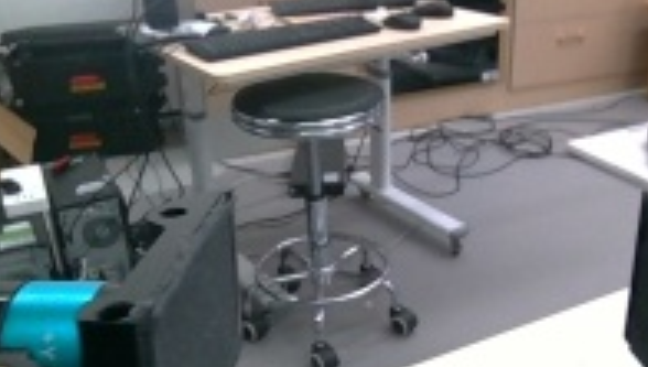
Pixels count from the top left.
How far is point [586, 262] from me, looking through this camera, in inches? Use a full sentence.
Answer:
The camera sees point [586, 262] at a depth of 76.4 inches.
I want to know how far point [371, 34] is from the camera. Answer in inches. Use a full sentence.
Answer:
The estimated depth of point [371, 34] from the camera is 66.3 inches.
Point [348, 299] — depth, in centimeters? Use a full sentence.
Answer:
From the lens, point [348, 299] is about 164.2 centimeters away.
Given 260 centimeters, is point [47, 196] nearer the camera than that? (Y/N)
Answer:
Y.
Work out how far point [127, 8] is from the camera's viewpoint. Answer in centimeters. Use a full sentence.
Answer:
Point [127, 8] is at a depth of 298.0 centimeters.
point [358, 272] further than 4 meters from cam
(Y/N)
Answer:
N.
